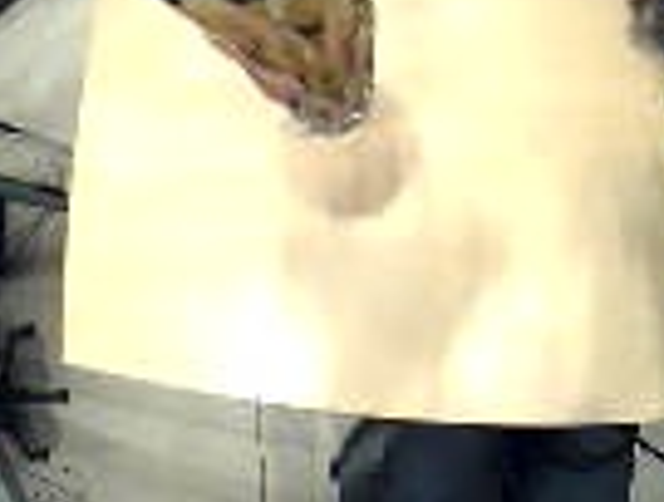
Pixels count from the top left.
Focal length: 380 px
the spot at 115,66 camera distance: 48.8 centimetres
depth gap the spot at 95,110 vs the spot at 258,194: 7.2 centimetres
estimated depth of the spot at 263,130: 42.1 centimetres
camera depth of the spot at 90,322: 45.3 centimetres
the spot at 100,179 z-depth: 47.2 centimetres
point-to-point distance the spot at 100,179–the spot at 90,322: 20.6 centimetres
